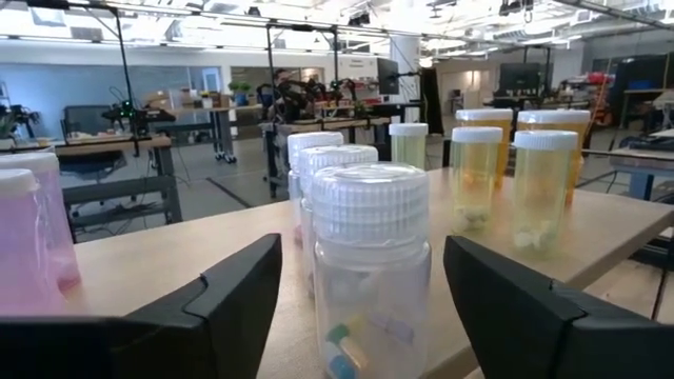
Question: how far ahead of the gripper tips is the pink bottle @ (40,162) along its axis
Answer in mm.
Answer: 39mm

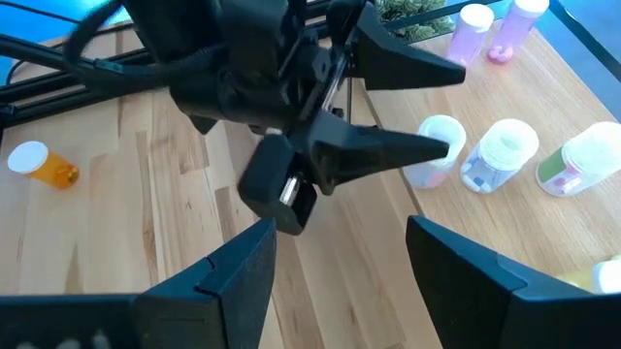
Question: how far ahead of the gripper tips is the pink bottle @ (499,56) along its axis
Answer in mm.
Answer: 234mm

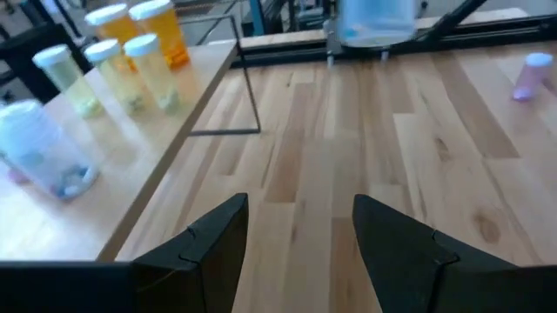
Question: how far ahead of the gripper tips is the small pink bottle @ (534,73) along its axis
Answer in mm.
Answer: 293mm

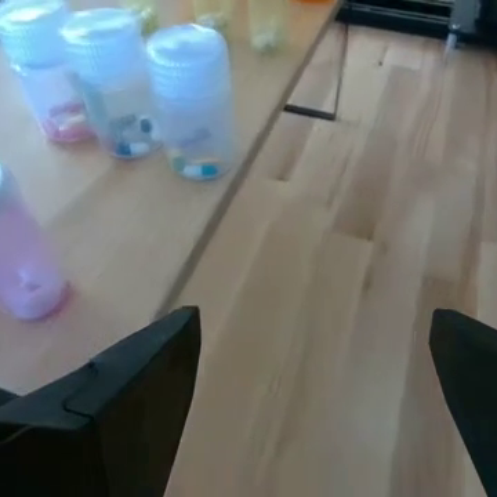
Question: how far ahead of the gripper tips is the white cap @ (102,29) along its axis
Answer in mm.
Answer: 107mm

